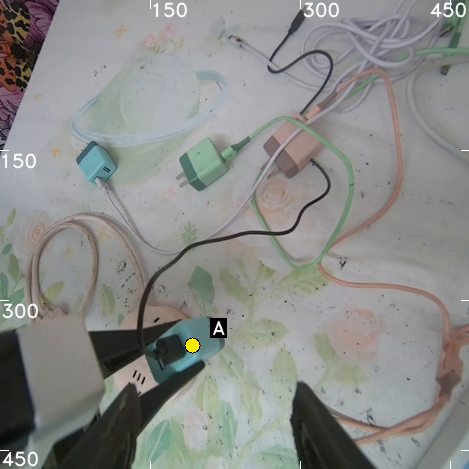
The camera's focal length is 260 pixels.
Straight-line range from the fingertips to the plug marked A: 0.075 m.
